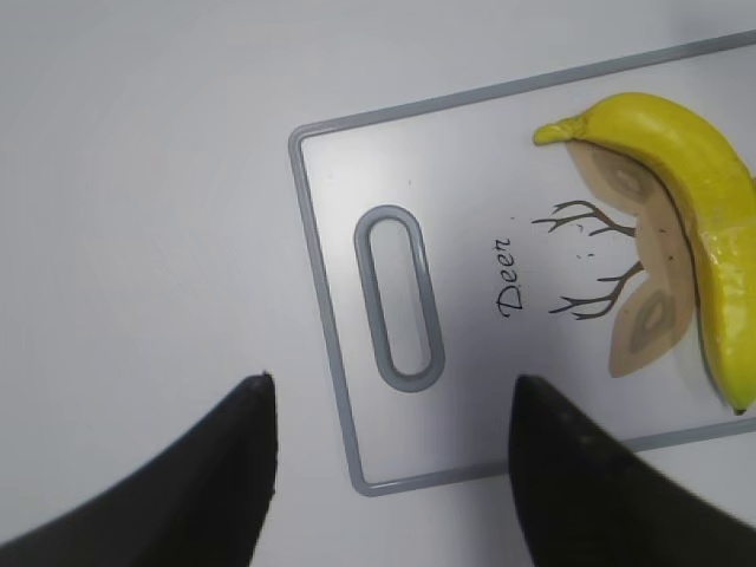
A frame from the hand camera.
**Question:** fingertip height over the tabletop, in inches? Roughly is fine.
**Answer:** 9

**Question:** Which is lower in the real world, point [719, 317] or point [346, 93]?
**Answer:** point [346, 93]

